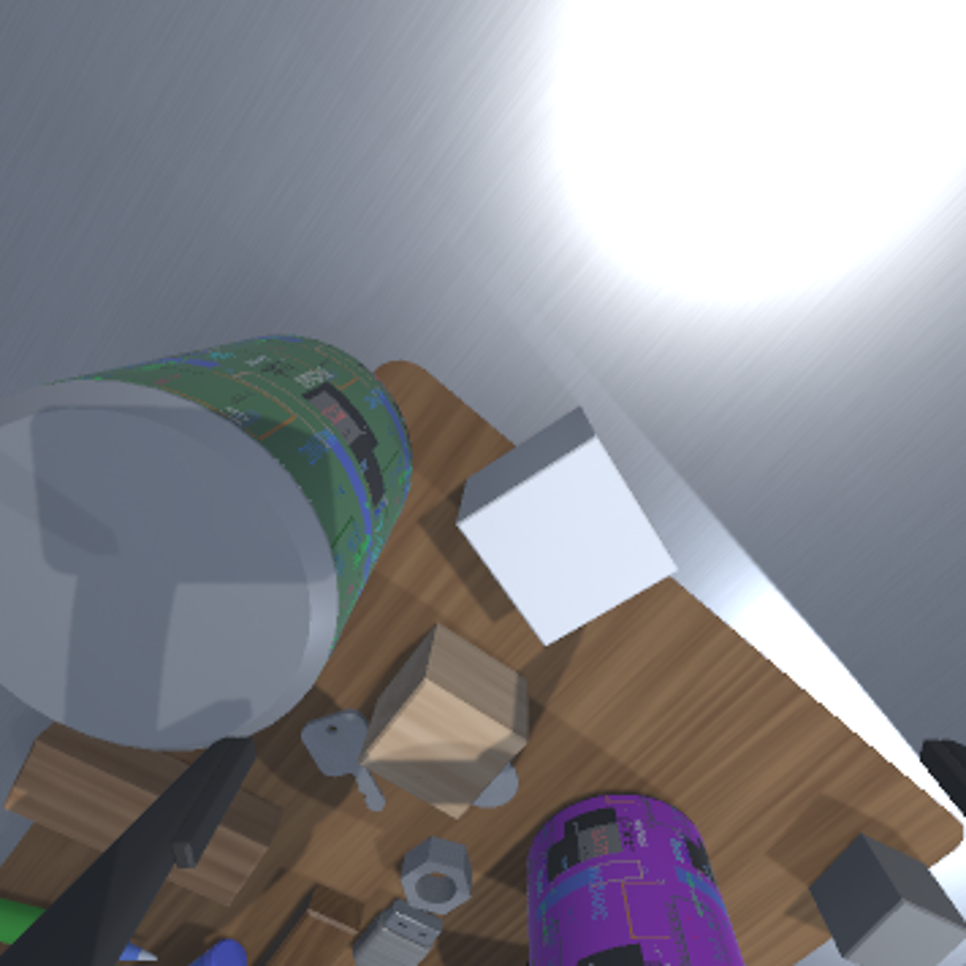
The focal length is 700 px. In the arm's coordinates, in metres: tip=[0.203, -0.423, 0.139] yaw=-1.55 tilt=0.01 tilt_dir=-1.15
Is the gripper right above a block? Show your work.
Block: at (563, 527)
Spot straight below the gripper: (556, 551)
Gap right in the picture ≈ 0.001 m
Gap up in the picture ≈ 0.007 m
Picture right, in the arm's axes = (cos(yaw), sin(yaw)) = (cos(-1.55), sin(-1.55)) = (0.021, -1.000)
Picture up, in the arm's axes = (-sin(yaw), cos(yaw)) = (1.000, 0.021)
Move = gap right × picture right + gap up × picture up = 0.001 × (0.021, -1.000) + 0.007 × (1.000, 0.021) = (0.007, -0.001) m
Target = tip + move = (0.203, -0.423) + (0.007, -0.001) = (0.210, -0.424) m
Distance to move = √(0.007² + (-0.001)²) = 0.007 m
Lined up (within 0.02 m)? 0.007 < 0.02, so yes
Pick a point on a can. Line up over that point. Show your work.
Can: at (169, 535)
Spot straight below the gripper: (556, 551)
Gap right in the picture ≈ -0.071 m
Gap up in the picture ≈ 0.026 m
Picture right, in the arm's axes = (cos(yaw), sin(yaw)) = (cos(-1.55), sin(-1.55)) = (0.021, -1.000)
Picture up, in the arm's axes = (-sin(yaw), cos(yaw)) = (1.000, 0.021)
Move = gap right × picture right + gap up × picture up = -0.071 × (0.021, -1.000) + 0.026 × (1.000, 0.021) = (0.025, 0.072) m
Target = tip + move = (0.203, -0.423) + (0.025, 0.072) = (0.228, -0.351) m
Distance to move = √(0.025² + 0.072²) = 0.076 m
Lined up to begin with (within 0.02 m)? 0.076 ≥ 0.02, so no
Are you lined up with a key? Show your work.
Key: at (343, 750)
Spot straight below the gripper: (556, 551)
Gap right in the picture ≈ -0.077 m
Gap up in the picture ≈ -0.099 m
Picture right, in the arm's axes = (cos(yaw), sin(yaw)) = (cos(-1.55), sin(-1.55)) = (0.021, -1.000)
Picture up, in the arm's axes = (-sin(yaw), cos(yaw)) = (1.000, 0.021)
Move = gap right × picture right + gap up × picture up = -0.077 × (0.021, -1.000) + (-0.099) × (1.000, 0.021) = (-0.101, 0.075) m
Target = tip + move = (0.203, -0.423) + (-0.101, 0.075) = (0.102, -0.348) m
Distance to move = √((-0.101)² + 0.075²) = 0.126 m
Lined up (within 0.02 m)? 0.126 ≥ 0.02, so no
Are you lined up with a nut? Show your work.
Nut: at (438, 885)
Spot straight below the gripper: (556, 551)
Gap right in the picture ≈ -0.043 m
Gap up in the picture ≈ -0.167 m
Picture right, in the arm's axes = (cos(yaw), sin(yaw)) = (cos(-1.55), sin(-1.55)) = (0.021, -1.000)
Picture up, in the arm's axes = (-sin(yaw), cos(yaw)) = (1.000, 0.021)
Move = gap right × picture right + gap up × picture up = -0.043 × (0.021, -1.000) + (-0.167) × (1.000, 0.021) = (-0.168, 0.039) m
Target = tip + move = (0.203, -0.423) + (-0.168, 0.039) = (0.035, -0.384) m
Distance to move = √((-0.168)² + 0.039²) = 0.172 m
Lined up (within 0.02 m)? 0.172 ≥ 0.02, so no
